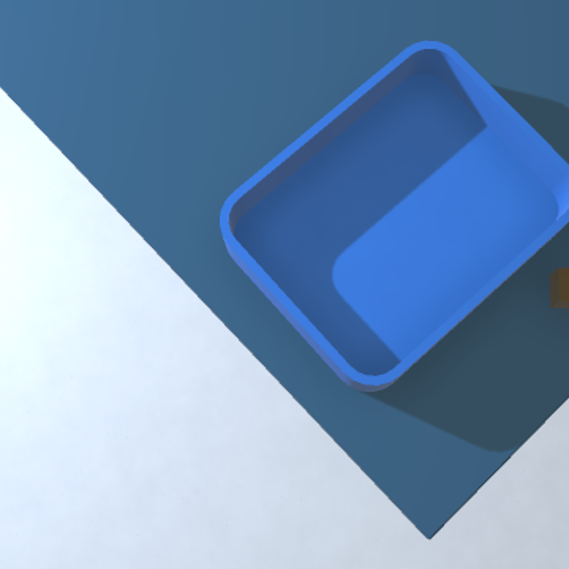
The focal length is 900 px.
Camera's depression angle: 78 deg
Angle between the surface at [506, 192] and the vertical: 90 deg
